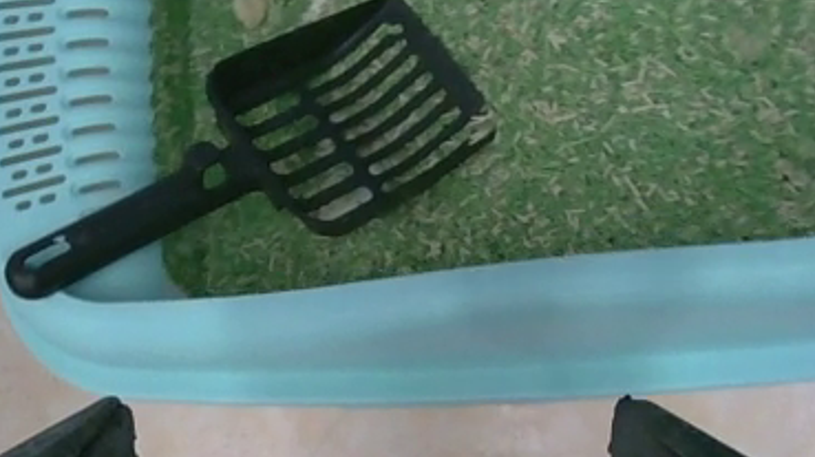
How far are the gripper fingertips from the scoop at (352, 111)? (in centimeters) Just the number. 30.4
Tell me the sideways offset of the dark handle relative to the end effector. (in centimeters) left: 13.6
how far till the fingertips are even with the dark handle
(in centimeters) Just the number. 15.2
